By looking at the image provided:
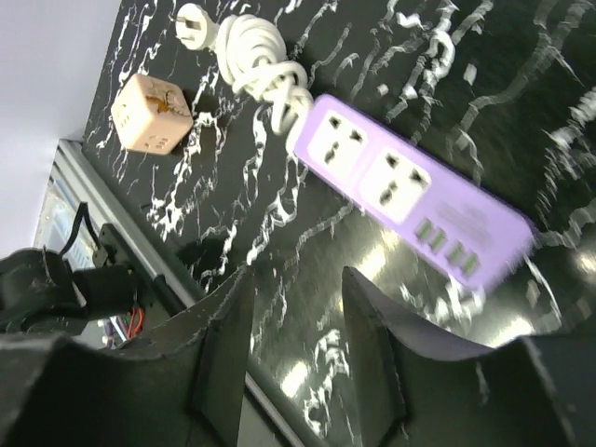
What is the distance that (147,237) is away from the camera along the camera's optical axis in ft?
1.483

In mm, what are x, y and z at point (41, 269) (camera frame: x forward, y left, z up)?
(352, 254, -41)

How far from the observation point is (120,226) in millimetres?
484

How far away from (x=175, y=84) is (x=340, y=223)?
10.41 inches

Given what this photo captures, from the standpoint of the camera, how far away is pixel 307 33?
11.95 inches

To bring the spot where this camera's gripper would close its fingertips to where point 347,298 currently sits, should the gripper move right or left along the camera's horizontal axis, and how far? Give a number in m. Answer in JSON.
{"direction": "right", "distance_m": 0.019}

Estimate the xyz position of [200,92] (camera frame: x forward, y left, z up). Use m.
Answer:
(0.385, 0.107, 0.143)

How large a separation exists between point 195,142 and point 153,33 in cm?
15.9

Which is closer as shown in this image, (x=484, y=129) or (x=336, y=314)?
(x=484, y=129)

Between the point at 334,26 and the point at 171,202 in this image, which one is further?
the point at 171,202

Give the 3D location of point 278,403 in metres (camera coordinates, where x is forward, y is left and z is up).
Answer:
(0.331, 0.021, -0.161)

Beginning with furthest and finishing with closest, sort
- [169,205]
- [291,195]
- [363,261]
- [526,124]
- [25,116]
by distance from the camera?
[25,116] > [169,205] > [291,195] > [363,261] > [526,124]

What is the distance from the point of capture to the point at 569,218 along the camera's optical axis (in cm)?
20.3

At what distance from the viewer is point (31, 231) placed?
0.661 meters

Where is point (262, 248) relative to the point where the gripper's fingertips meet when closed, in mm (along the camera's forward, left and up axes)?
(189, 35, 0)

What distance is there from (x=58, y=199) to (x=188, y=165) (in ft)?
1.097

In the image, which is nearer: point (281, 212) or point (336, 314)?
point (336, 314)

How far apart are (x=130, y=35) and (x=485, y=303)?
1.652 feet

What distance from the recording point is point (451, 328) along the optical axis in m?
0.241

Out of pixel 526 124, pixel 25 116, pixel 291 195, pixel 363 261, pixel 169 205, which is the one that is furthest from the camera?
pixel 25 116

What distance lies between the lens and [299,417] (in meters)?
0.317

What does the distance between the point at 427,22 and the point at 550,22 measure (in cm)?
7.3

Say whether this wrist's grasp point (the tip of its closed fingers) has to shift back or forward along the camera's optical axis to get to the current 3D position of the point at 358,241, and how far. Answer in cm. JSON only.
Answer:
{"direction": "forward", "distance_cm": 13.1}

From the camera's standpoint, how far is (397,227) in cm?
22.5

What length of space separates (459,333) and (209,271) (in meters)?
0.247

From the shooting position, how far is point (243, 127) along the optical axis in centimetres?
34.9

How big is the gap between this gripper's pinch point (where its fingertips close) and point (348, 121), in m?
0.132
